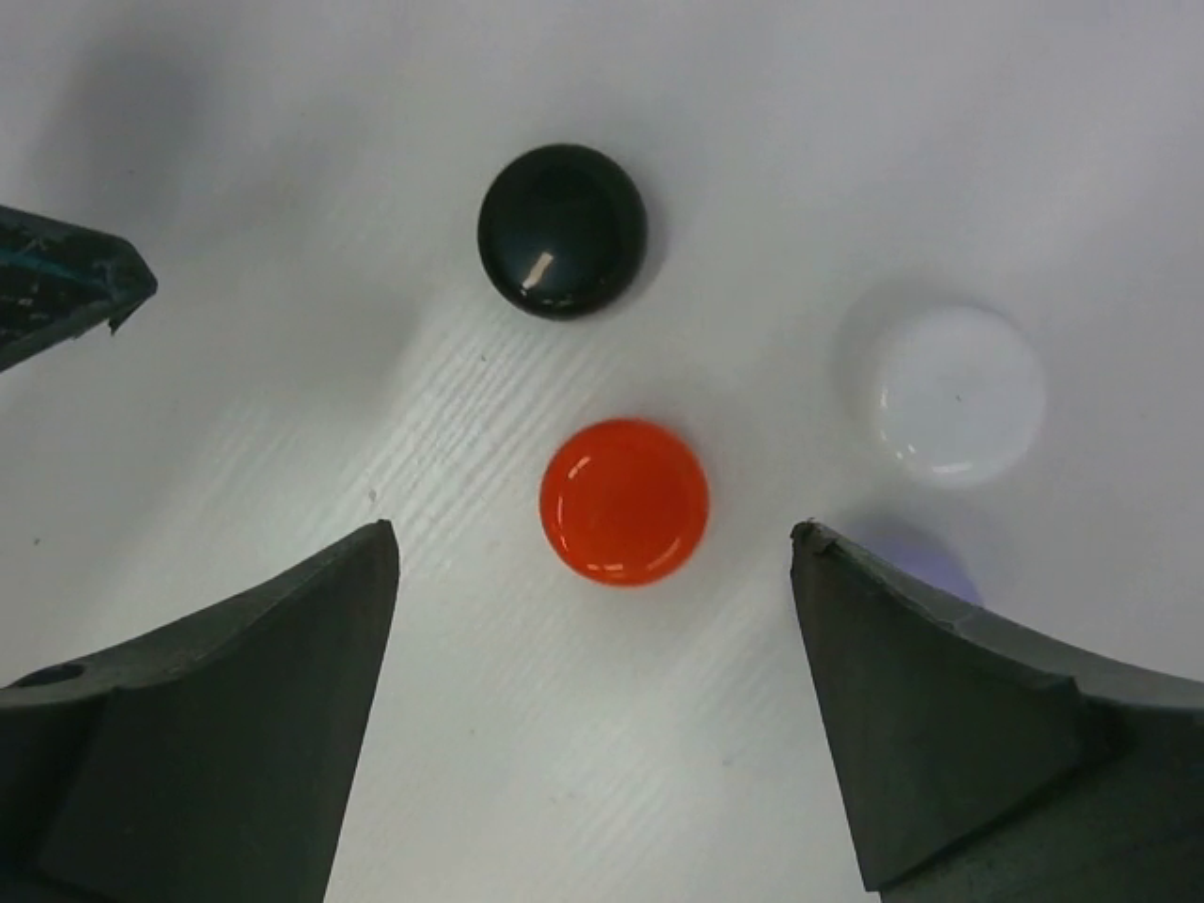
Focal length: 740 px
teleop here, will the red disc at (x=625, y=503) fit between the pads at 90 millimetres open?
Yes

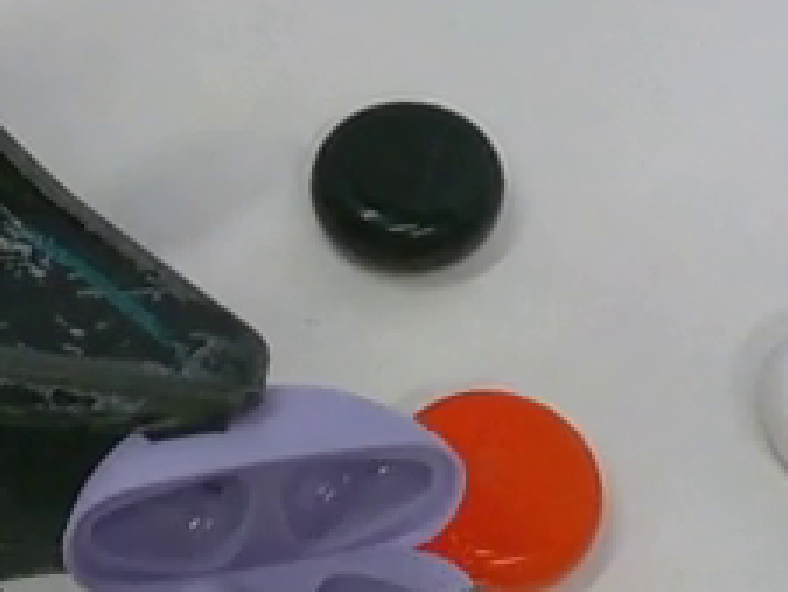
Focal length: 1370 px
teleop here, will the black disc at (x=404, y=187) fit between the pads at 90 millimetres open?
Yes

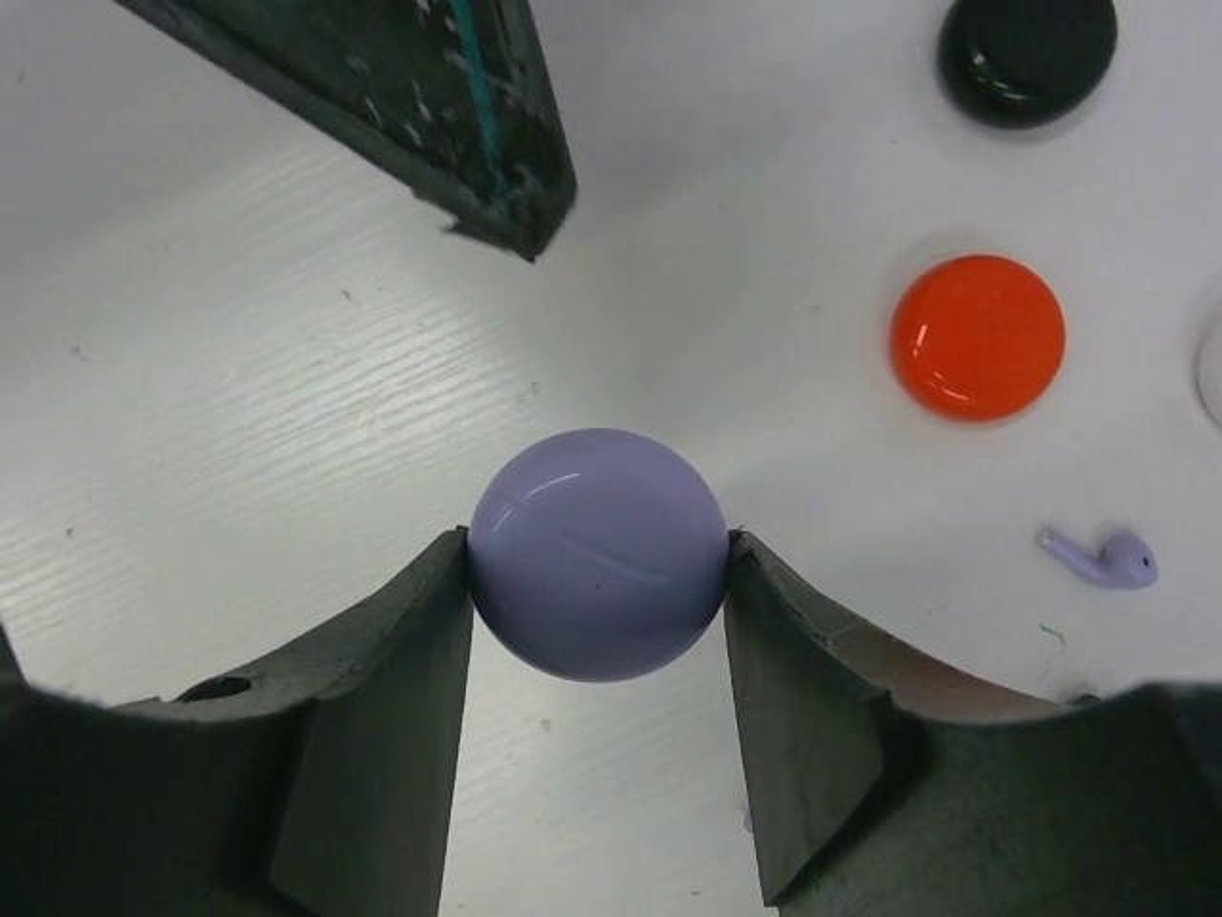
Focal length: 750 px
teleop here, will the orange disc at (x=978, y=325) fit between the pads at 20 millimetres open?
No

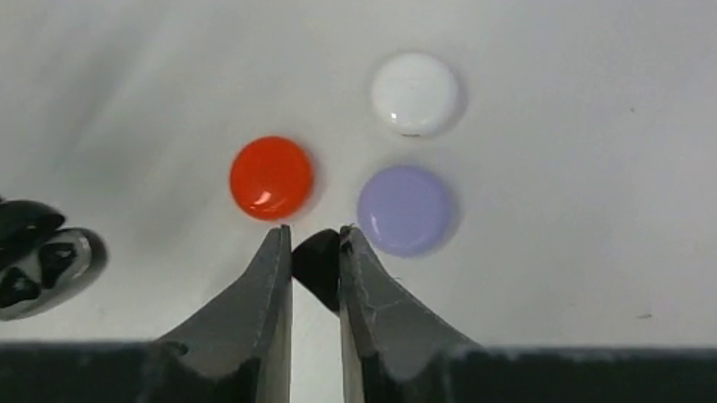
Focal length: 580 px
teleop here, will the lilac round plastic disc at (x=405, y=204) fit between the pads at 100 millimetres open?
Yes

